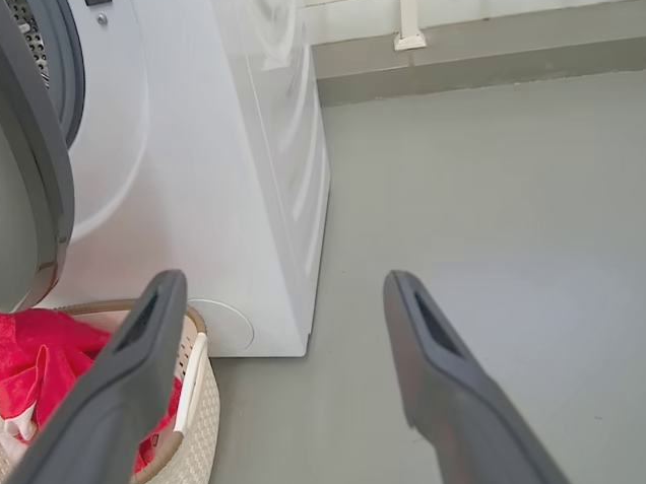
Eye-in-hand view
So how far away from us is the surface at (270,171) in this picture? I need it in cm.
49.6 cm
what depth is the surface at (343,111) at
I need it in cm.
115.4 cm
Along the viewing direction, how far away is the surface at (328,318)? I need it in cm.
68.8 cm
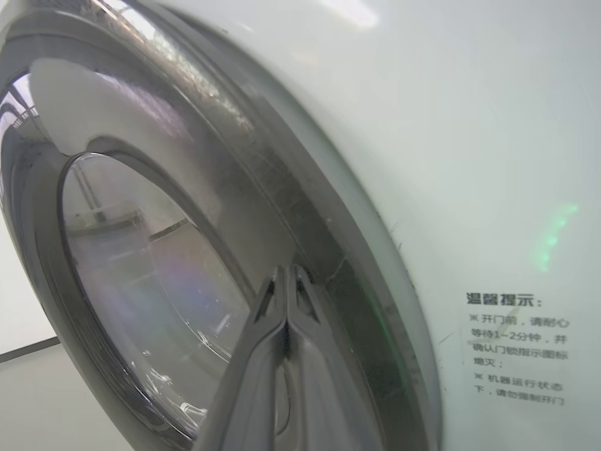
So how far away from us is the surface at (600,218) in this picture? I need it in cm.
8.2 cm
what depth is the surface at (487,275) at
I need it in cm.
10.4 cm
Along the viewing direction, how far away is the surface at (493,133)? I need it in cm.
8.7 cm
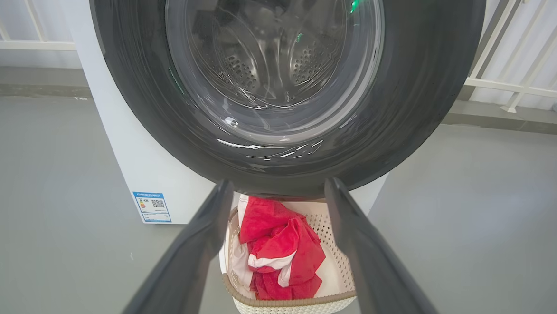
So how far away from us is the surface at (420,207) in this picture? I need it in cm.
74.9 cm
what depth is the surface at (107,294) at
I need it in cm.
47.5 cm
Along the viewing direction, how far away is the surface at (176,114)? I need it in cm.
38.0 cm
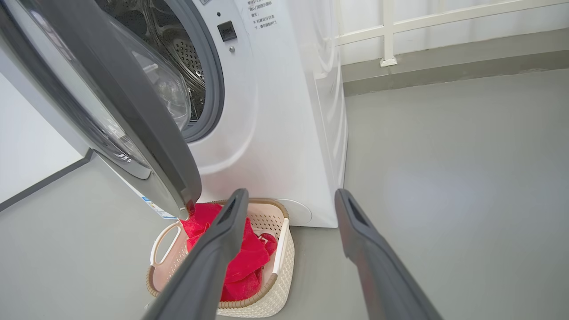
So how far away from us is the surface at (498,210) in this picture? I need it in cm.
45.4 cm
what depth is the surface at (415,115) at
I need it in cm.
79.0 cm
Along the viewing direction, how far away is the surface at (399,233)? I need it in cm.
48.4 cm
